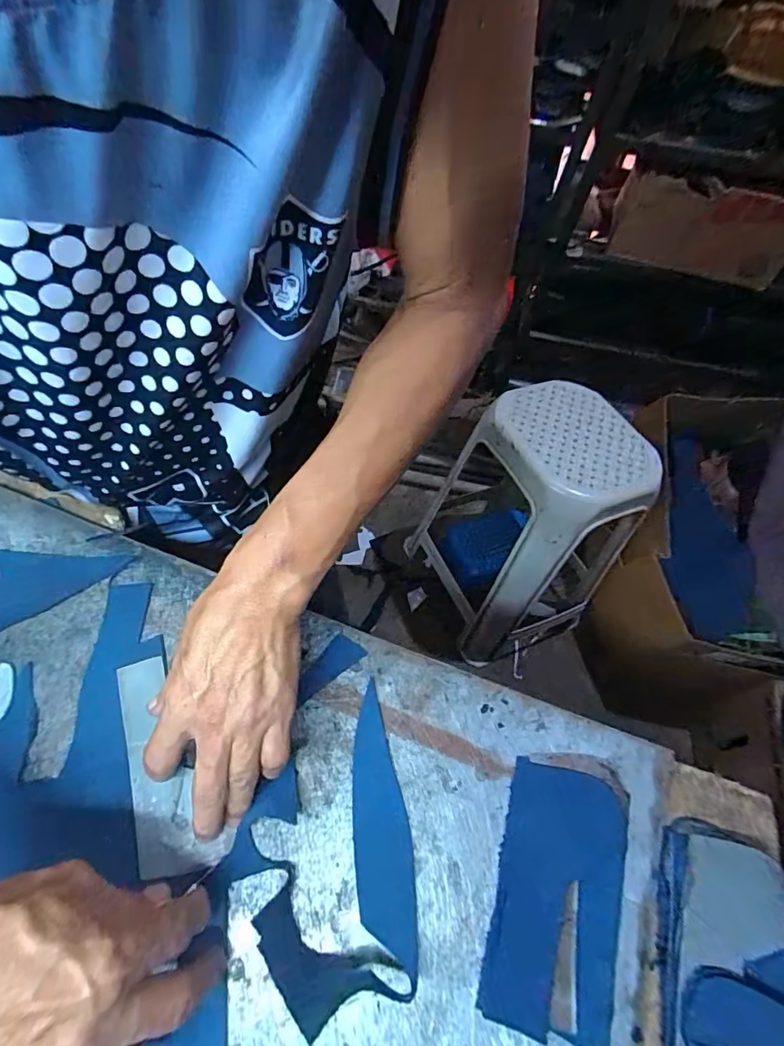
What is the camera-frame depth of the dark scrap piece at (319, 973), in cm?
26.7
